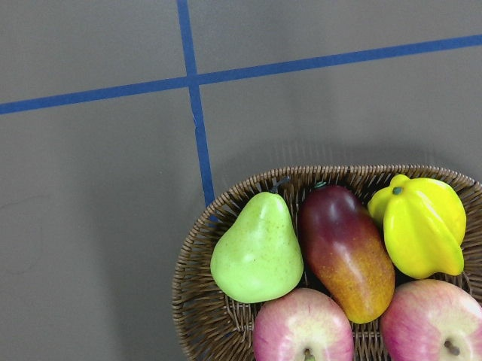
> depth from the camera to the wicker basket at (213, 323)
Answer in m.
0.325 m
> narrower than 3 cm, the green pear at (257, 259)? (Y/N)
N
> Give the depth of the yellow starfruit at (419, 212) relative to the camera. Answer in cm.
25.3 cm
